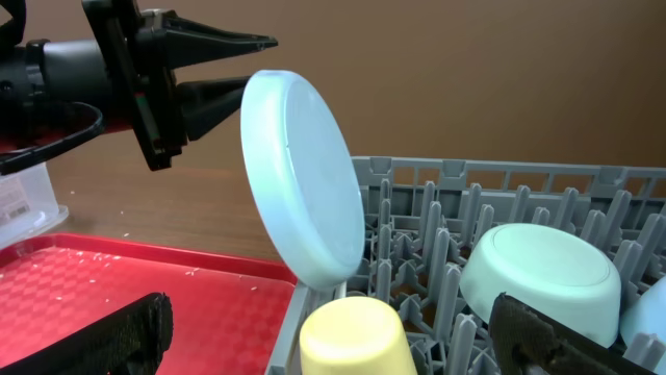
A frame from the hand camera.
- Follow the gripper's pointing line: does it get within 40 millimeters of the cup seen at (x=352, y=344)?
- Nope
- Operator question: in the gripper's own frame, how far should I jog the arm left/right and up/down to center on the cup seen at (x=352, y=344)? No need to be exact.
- You'd move 0.01 meters to the right and 0.07 meters down.
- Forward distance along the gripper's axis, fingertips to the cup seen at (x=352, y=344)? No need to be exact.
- Roughly 0.05 meters ahead of the tips.
